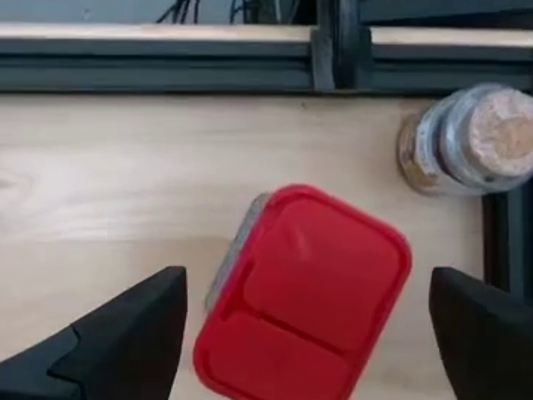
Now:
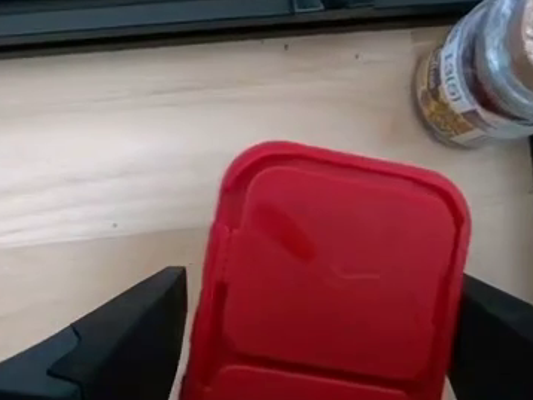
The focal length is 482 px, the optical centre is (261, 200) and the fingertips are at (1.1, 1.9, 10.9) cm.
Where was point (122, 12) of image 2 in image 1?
[184, 74]
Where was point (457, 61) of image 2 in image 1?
[427, 138]
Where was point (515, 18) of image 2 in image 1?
[466, 119]
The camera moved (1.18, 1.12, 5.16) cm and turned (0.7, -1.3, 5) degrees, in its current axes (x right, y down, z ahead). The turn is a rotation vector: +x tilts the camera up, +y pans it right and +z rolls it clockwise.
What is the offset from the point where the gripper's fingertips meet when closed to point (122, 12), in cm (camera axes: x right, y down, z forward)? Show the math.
Same point in image 1: (184, 74)
Lens distortion: small
With the camera's turn undone = (184, 74) rotated by (-0.7, 1.3, -5) degrees = (185, 87)
Parallax in y = 87 - 12 = 75 px
Pixels from centre = 87 - 200 = -113 px
Depth = (focal length × move down - pixels from centre × move ahead) / parallax = (482 × 1.12 - (-113) × 5.16) / 75 = (539.84 - (-583.08)) / 75 = 1122.92 / 75 = 15.0 cm
Right of the camera = (x - centre x) × depth / focal length = (122 - 261) × 15.0 / 482 = -4.3 cm
Down from the camera = (y - centre y) × depth / focal length = (12 - 200) × 15.0 / 482 = -5.9 cm
Offset = (right, down, depth) - fingertips = (-4.3, -5.9, 15.0) - (1.1, 1.9, 10.9) = (-5.4, -7.8, 4.1) cm
Is that point where the fingertips would close? no
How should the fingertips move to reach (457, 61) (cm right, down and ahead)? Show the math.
Same point in image 1: (427, 138)
Lens distortion: small
With the camera's turn undone = (427, 138) rotated by (-0.7, 1.3, -5) degrees = (433, 129)
Parallax in y = 129 - 61 = 68 px
Pixels from centre = 129 - 200 = -71 px
Depth = (focal length × move down - pixels from centre × move ahead) / parallax = (482 × 1.12 - (-71) × 5.16) / 68 = (539.84 - (-366.36)) / 68 = 906.2 / 68 = 13.3 cm
Right of the camera = (x - centre x) × depth / focal length = (457 - 261) × 13.3 / 482 = 5.4 cm
Down from the camera = (y - centre y) × depth / focal length = (61 - 200) × 13.3 / 482 = -3.8 cm
Offset = (right, down, depth) - fingertips = (5.4, -3.8, 13.3) - (1.1, 1.9, 10.9) = (4.3, -5.7, 2.4) cm
Is that point where the fingertips would close? no
